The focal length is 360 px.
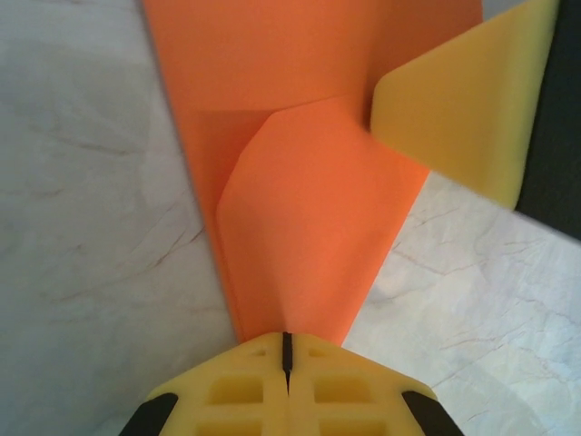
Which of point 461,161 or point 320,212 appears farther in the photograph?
point 320,212

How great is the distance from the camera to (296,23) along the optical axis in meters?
0.075

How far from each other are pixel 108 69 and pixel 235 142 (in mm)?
26

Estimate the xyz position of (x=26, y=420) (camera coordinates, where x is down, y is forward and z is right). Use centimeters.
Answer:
(3.8, 6.8, -4.9)

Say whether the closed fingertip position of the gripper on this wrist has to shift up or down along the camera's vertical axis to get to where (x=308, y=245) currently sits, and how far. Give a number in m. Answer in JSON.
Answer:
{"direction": "up", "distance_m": 0.029}

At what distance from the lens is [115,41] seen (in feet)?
0.199

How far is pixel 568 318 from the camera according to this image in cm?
19.5

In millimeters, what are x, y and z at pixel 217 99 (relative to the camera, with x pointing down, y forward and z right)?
(-24, 70, -13)

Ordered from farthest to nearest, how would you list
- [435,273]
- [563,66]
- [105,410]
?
[435,273]
[105,410]
[563,66]

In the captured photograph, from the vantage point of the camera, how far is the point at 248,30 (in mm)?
70

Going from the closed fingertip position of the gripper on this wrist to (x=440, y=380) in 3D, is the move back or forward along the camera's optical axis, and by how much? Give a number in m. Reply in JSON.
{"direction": "forward", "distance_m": 0.049}

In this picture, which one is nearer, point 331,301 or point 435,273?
point 331,301

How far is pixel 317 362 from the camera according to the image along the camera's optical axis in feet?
0.239

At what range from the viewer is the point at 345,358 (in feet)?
0.246

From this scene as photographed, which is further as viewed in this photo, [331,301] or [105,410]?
[331,301]

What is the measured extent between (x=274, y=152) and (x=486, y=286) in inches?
4.40

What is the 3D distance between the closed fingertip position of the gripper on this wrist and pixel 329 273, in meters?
0.023

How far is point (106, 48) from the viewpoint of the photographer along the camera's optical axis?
0.060m

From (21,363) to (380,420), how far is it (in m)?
0.065

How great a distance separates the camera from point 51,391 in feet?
0.225

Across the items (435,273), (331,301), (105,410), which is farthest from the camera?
(435,273)

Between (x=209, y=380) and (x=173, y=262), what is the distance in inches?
0.96

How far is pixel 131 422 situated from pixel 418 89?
0.081m

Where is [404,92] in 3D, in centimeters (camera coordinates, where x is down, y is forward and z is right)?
(-2.8, 7.8, 2.6)

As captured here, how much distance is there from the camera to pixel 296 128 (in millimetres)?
81

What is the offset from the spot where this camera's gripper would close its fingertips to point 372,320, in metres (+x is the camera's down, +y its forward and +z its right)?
(-0.003, 0.019, 0.027)

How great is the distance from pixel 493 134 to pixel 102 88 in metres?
0.068
